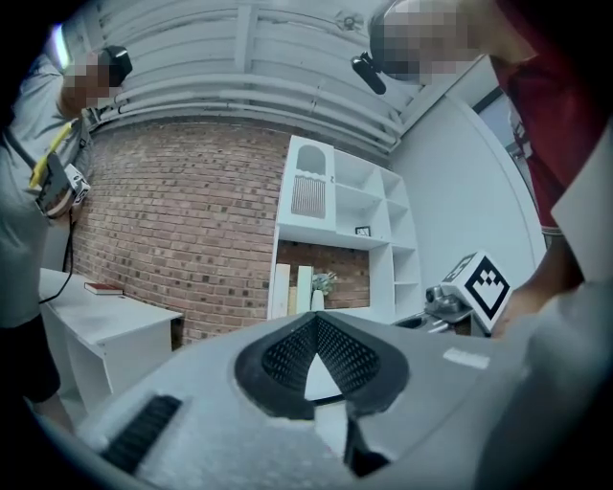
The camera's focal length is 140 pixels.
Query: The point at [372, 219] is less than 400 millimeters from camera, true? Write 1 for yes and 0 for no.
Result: 0
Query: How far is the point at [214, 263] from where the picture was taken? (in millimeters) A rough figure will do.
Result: I'd estimate 802 millimeters.
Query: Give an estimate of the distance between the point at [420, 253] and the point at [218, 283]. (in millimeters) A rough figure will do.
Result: They're about 1695 millimeters apart.
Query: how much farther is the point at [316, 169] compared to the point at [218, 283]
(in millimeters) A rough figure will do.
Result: Estimated 154 millimeters.
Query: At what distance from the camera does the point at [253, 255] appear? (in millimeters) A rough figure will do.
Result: Looks like 889 millimeters.
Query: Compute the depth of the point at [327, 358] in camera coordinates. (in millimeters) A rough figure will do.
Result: Around 93 millimeters.
